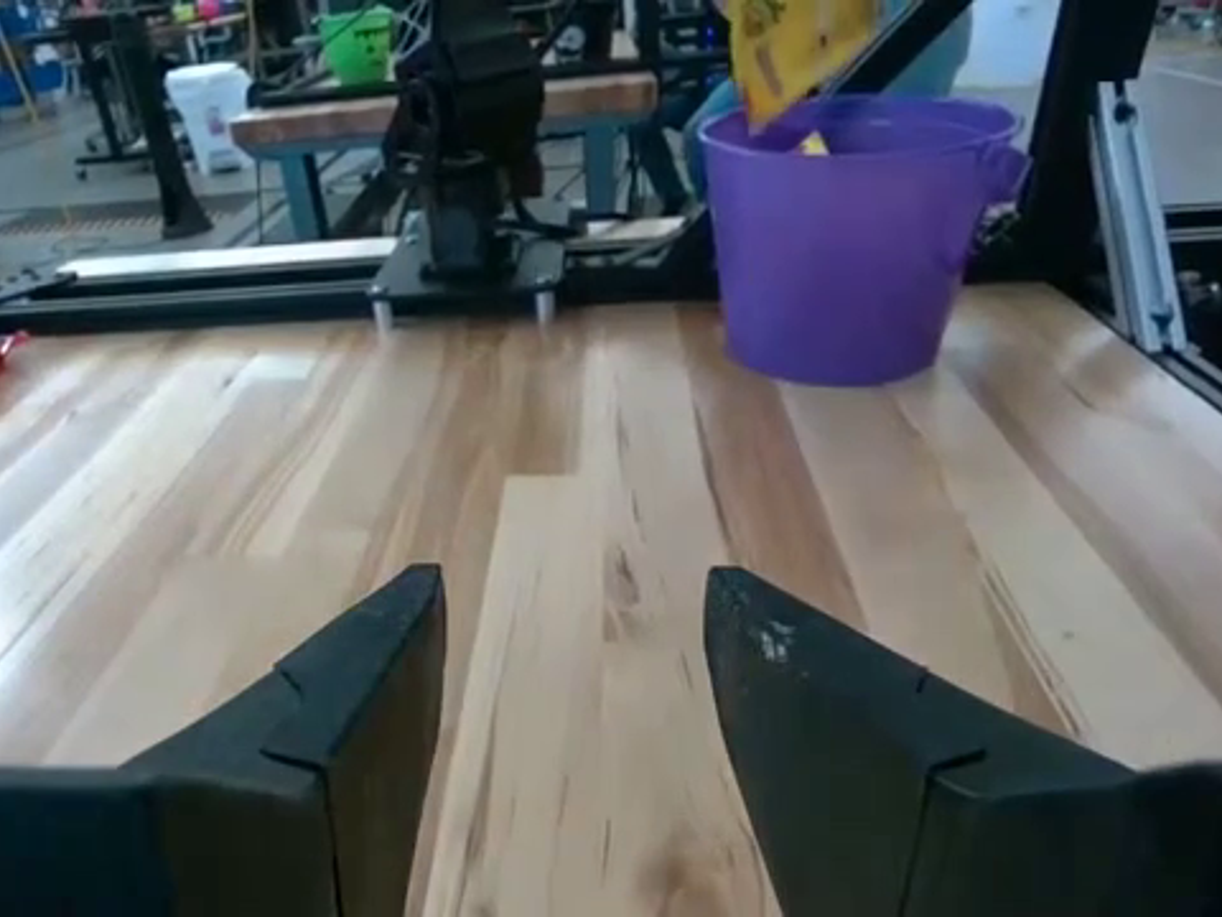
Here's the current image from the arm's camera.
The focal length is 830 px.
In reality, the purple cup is 117 millimeters wide.
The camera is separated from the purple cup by 362 millimeters.
